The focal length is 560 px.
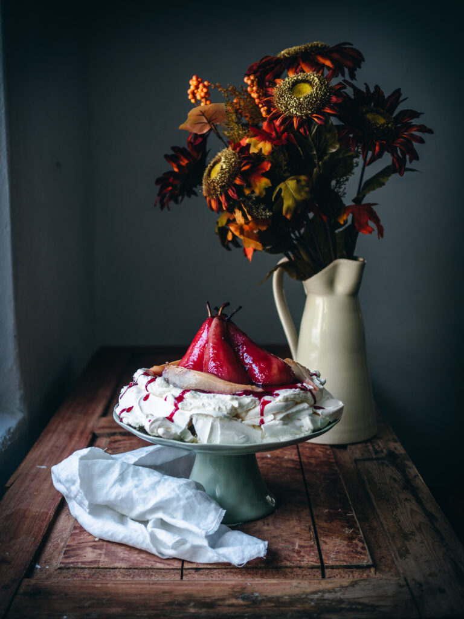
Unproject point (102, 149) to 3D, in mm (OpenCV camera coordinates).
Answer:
(-416, -515, 1785)

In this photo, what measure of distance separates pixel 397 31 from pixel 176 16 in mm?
682

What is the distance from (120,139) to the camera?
1779mm

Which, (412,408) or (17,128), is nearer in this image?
(17,128)

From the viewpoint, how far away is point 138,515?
738 mm

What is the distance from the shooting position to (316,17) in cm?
172

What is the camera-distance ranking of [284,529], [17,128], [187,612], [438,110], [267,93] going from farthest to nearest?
[438,110], [17,128], [267,93], [284,529], [187,612]

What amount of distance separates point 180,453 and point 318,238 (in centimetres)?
47

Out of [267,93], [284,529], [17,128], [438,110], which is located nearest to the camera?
[284,529]

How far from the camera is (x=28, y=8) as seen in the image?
122 cm

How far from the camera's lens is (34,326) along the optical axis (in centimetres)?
123

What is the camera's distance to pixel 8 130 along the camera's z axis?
107cm

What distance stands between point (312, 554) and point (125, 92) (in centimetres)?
151

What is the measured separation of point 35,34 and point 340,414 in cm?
109

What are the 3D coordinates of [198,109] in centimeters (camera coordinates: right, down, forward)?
(-6, -34, 95)

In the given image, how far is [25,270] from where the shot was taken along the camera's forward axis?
1.17 m

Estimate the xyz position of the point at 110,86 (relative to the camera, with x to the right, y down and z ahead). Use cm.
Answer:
(-38, -70, 175)

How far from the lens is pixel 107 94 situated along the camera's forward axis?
1.76 metres

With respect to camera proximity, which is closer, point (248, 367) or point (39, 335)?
point (248, 367)

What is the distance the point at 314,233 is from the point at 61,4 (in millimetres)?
1020

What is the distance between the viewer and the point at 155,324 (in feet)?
6.17

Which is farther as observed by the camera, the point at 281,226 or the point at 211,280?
the point at 211,280

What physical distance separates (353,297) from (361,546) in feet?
1.55
